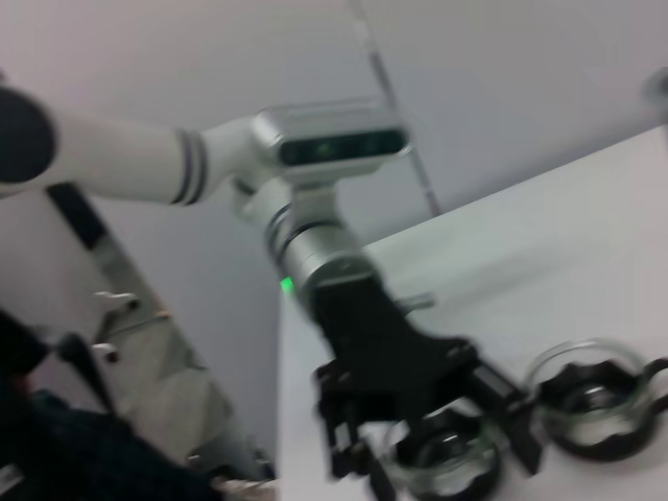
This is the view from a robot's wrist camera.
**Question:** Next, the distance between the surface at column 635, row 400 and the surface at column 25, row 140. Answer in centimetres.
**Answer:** 38.7

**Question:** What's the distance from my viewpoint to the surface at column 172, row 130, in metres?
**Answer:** 0.446

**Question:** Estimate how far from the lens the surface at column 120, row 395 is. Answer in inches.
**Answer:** 87.4

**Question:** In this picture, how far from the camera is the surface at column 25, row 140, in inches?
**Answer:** 14.7

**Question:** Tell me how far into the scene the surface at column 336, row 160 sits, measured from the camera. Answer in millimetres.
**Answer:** 366

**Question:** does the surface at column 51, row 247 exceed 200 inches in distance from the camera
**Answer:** No.

